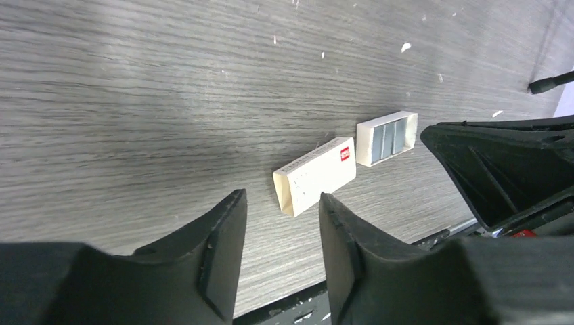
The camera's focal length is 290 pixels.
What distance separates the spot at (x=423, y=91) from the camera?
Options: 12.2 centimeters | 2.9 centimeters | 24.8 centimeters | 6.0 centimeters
24.8 centimeters
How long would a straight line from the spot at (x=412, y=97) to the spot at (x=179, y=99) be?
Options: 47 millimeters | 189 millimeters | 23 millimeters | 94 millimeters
189 millimeters
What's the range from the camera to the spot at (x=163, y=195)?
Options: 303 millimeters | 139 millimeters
139 millimeters
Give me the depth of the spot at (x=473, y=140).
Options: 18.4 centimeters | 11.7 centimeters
18.4 centimeters
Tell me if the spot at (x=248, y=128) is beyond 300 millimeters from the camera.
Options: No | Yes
No
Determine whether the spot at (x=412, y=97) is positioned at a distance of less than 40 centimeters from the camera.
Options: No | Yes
Yes
